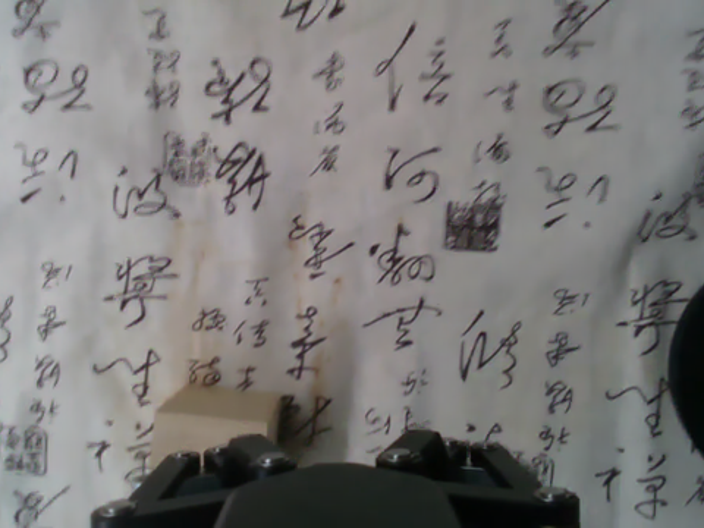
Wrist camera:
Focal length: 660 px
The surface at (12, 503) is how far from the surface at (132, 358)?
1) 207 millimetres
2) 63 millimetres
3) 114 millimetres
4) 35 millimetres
3) 114 millimetres
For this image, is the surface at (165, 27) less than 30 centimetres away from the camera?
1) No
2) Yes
1) No
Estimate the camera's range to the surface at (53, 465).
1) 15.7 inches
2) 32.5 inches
1) 15.7 inches
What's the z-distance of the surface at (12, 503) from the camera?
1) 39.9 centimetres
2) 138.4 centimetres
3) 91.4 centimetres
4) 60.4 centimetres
1) 39.9 centimetres
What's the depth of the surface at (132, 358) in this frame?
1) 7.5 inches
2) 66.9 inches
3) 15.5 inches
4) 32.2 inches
3) 15.5 inches
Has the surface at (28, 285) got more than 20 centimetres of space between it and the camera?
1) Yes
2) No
1) Yes
